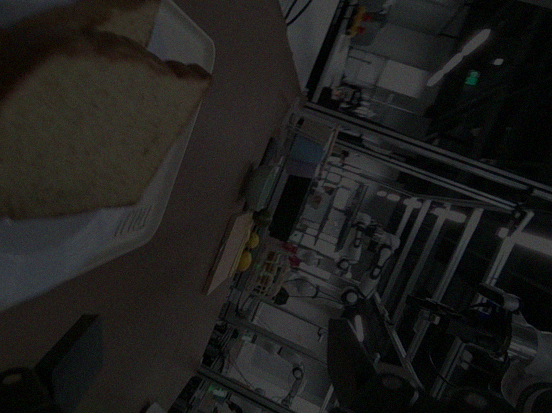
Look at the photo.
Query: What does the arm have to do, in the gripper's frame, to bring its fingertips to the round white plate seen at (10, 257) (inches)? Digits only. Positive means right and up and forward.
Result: -6, 0, 4
